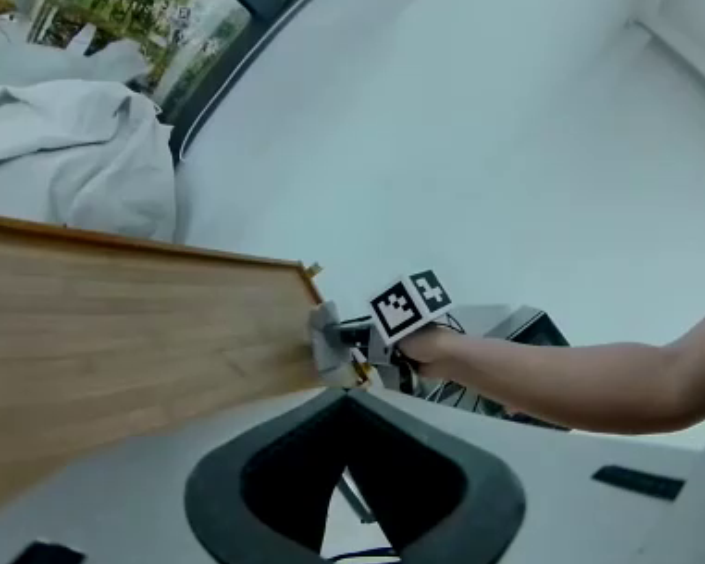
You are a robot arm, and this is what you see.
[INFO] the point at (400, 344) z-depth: 348 mm
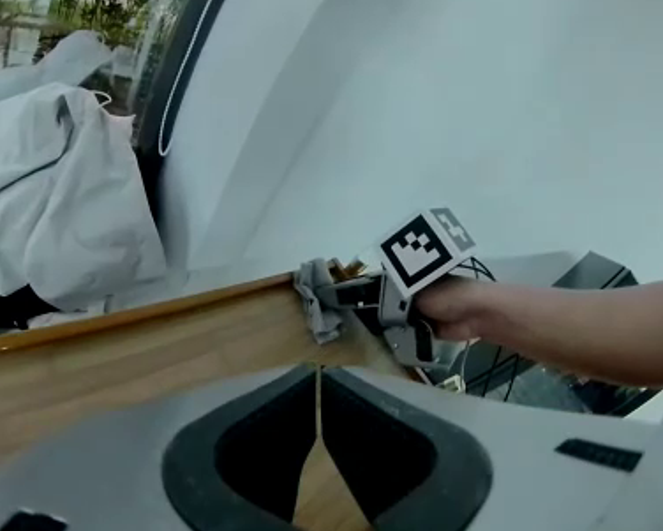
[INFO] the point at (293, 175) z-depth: 445 mm
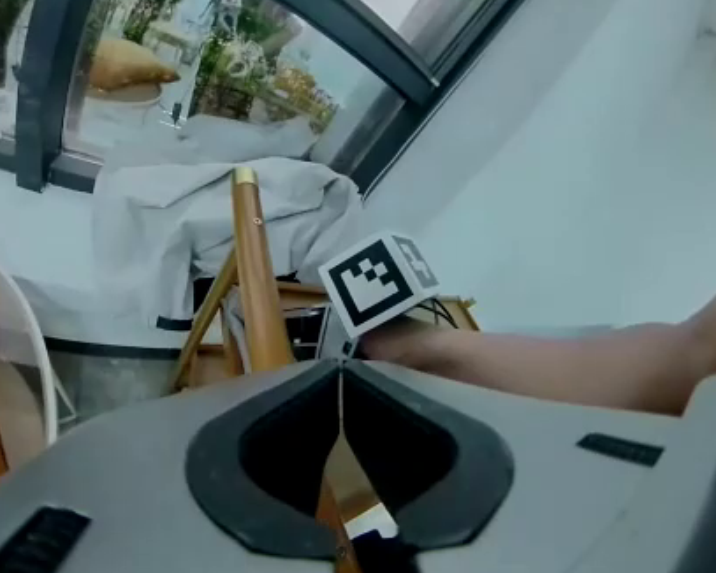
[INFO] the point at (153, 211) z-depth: 500 mm
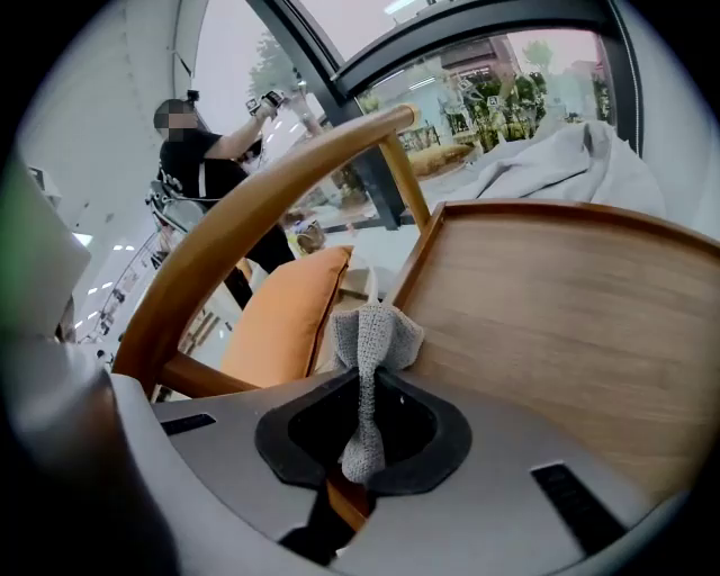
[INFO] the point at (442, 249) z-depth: 164 mm
